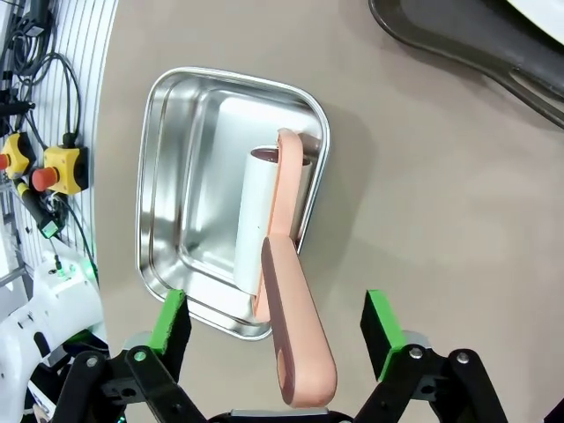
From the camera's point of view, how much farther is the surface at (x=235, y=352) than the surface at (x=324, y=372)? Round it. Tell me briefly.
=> It's 22 cm farther away.
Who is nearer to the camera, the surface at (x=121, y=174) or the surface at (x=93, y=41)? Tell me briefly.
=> Looks like the surface at (x=121, y=174).
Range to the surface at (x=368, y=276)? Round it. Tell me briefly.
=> Roughly 25 cm.
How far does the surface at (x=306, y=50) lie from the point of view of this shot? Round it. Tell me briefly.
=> The surface at (x=306, y=50) sits about 21 cm away.
